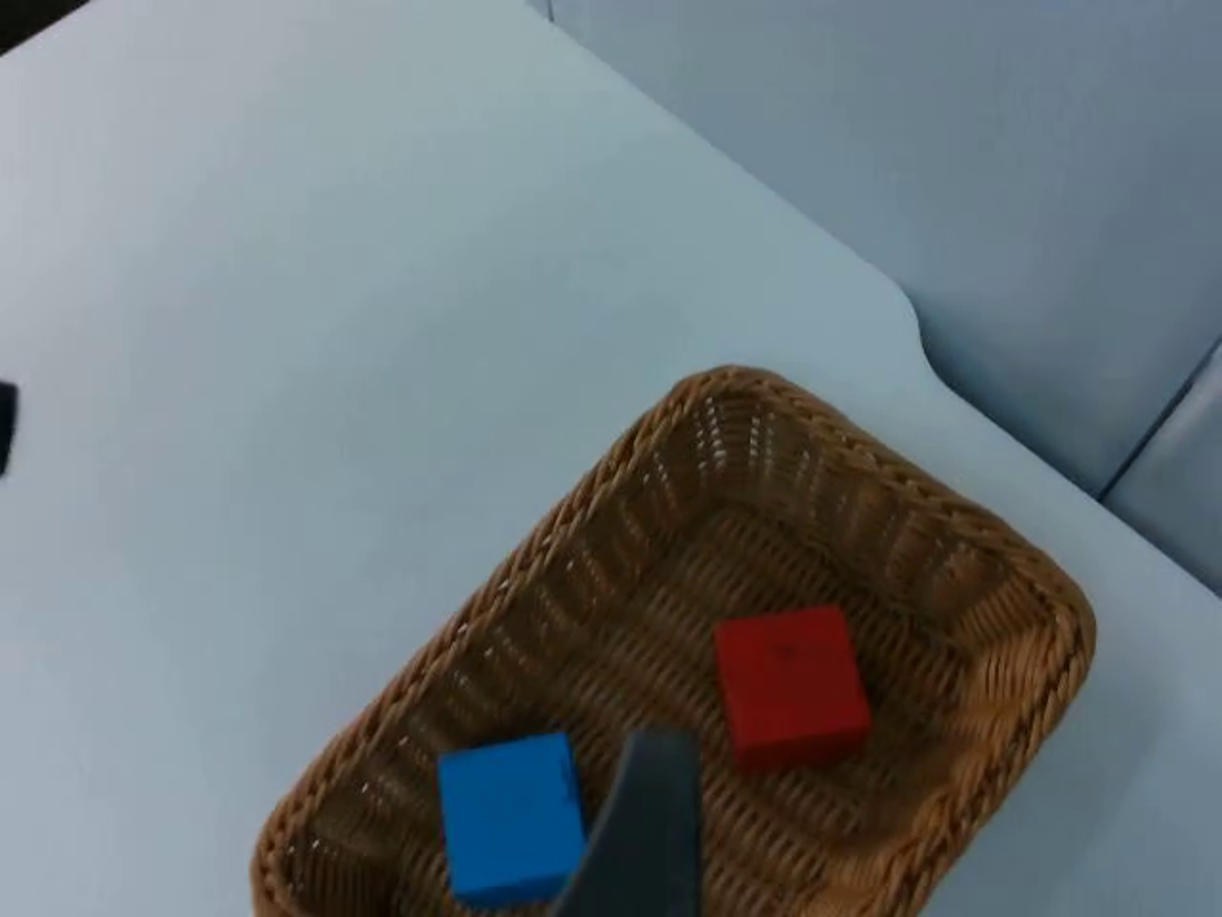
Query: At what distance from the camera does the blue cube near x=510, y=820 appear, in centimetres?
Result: 41.8 centimetres.
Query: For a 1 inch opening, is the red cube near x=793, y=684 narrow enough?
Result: No.
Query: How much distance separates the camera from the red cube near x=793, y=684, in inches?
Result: 17.1 inches.
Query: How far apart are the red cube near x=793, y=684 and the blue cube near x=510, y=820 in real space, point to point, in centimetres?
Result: 11.4 centimetres.
